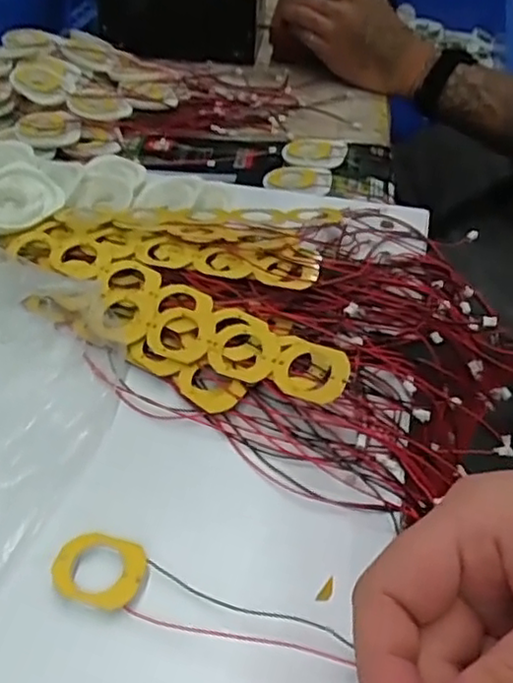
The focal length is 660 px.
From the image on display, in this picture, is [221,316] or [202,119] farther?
[202,119]

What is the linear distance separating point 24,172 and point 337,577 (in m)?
0.35

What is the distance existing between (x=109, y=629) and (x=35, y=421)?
126mm

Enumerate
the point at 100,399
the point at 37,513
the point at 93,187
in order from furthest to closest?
the point at 93,187 → the point at 100,399 → the point at 37,513

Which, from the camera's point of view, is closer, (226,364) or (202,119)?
(226,364)

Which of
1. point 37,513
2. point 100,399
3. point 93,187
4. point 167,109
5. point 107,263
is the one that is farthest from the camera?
point 167,109

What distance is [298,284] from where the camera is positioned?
398 millimetres

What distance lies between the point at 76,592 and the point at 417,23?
1376 millimetres

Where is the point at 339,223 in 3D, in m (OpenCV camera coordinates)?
(0.058, -0.083, 0.474)

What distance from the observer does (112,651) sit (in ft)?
0.82

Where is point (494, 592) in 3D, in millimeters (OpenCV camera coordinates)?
(74, 78, 200)

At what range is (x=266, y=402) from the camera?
0.35m

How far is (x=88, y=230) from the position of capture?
17.60 inches

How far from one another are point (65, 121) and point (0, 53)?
0.12 m

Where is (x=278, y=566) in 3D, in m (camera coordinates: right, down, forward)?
(0.009, 0.098, 0.281)

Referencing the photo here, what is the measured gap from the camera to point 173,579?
27.4cm

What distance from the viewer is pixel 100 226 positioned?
0.45 metres

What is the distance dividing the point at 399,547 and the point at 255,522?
0.11m

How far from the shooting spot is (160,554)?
0.927 ft

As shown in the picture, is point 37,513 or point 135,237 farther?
point 135,237

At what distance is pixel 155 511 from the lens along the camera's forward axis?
300mm

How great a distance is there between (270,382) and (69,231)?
190 millimetres

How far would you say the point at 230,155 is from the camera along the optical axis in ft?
2.09
